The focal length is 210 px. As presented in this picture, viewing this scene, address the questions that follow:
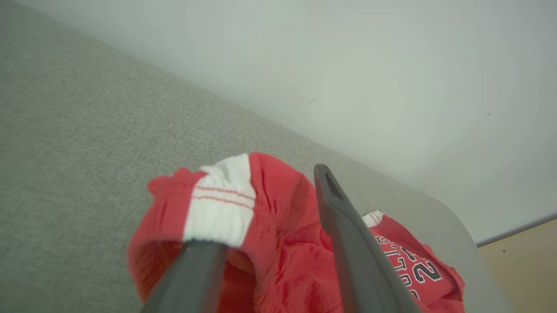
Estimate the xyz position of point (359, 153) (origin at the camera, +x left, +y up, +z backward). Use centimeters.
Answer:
(-22.6, 3.5, -59.3)

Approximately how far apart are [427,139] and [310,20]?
0.431 m

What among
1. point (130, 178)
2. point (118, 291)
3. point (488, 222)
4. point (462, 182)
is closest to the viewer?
point (118, 291)

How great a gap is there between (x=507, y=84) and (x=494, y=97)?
1.34 inches

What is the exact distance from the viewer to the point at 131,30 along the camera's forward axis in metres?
0.379

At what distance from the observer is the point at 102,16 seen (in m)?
0.362

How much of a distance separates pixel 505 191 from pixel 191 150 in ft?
3.360

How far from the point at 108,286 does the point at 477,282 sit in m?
0.572

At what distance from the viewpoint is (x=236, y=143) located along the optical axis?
227 millimetres

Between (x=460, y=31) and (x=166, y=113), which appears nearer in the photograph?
(x=166, y=113)

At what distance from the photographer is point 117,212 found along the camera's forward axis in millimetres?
129

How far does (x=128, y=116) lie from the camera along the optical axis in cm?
17.3

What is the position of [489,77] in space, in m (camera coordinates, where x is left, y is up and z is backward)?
(-0.458, 0.192, -0.435)

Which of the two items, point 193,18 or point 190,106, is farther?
point 193,18

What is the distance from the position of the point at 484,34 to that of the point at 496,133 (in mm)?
295

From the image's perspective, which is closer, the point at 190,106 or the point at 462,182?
the point at 190,106

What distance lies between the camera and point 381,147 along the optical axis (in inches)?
22.69

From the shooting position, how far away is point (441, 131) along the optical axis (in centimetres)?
53.7

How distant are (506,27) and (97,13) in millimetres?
756

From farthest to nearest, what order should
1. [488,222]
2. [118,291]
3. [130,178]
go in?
1. [488,222]
2. [130,178]
3. [118,291]

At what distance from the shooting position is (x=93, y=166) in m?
0.136

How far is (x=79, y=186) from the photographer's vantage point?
126mm

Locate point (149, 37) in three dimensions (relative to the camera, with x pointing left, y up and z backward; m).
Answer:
(0.245, 0.244, -0.390)
